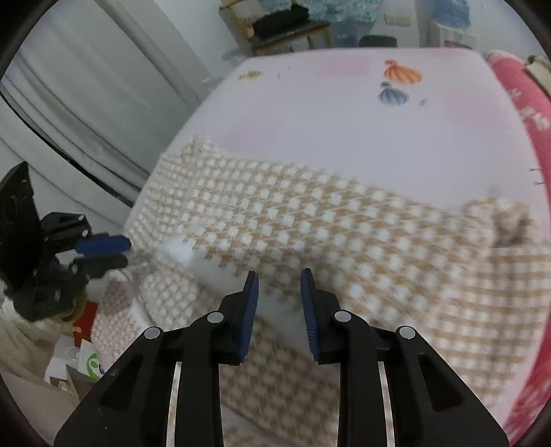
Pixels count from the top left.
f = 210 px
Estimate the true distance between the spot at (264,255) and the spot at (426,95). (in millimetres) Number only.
264
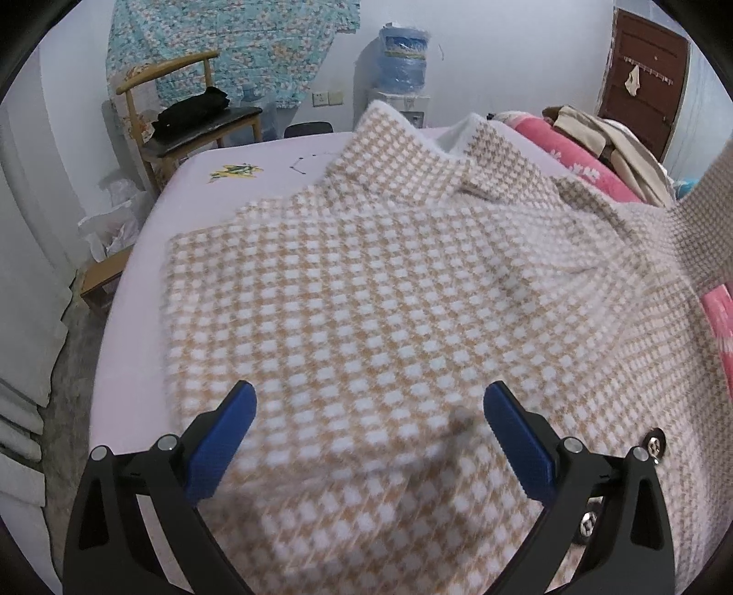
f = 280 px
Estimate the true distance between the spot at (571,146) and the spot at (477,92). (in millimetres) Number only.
1344
